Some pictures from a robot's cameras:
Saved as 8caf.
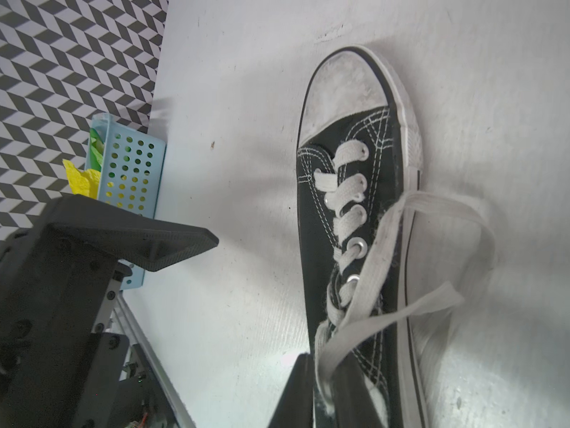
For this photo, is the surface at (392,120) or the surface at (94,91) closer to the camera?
surface at (392,120)
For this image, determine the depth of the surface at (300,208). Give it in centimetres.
17.4
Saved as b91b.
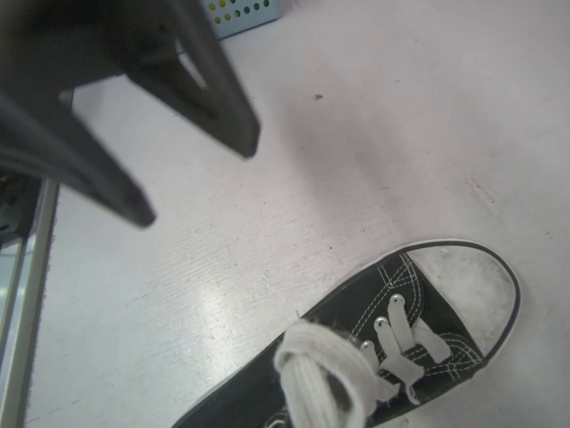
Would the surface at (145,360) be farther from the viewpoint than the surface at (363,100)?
nope
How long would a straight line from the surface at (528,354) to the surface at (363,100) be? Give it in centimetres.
26.0
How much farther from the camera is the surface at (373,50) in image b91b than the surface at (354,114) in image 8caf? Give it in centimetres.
17.4
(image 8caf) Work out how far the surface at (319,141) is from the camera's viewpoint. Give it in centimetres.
16.1
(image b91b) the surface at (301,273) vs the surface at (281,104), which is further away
surface at (281,104)
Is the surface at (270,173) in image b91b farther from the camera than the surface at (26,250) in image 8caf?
yep
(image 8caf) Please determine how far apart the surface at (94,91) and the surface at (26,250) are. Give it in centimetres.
54.7
